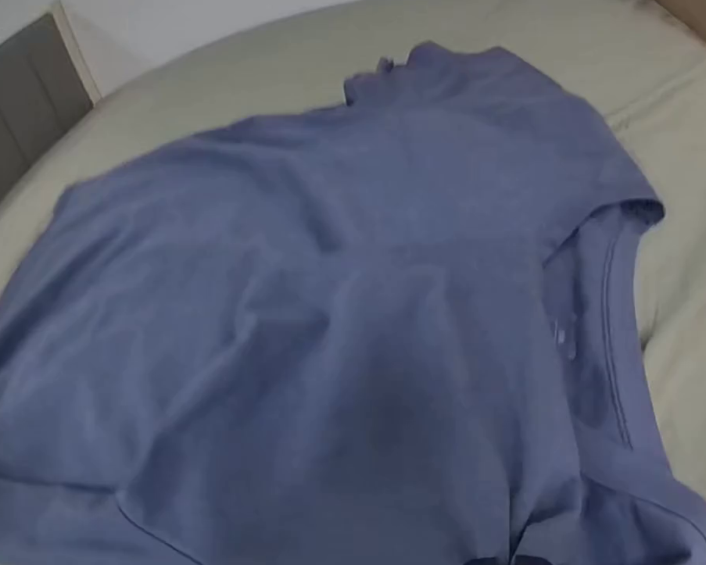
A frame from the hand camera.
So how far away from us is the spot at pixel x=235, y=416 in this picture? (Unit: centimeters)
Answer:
About 20.1 cm
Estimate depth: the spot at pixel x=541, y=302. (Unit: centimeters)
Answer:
About 18.6 cm
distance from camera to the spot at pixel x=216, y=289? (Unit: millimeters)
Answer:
About 275 mm
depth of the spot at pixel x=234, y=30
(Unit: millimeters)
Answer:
About 1085 mm
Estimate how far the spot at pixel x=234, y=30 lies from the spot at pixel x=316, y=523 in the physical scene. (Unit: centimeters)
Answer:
About 124.7 cm
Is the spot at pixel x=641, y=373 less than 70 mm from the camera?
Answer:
No
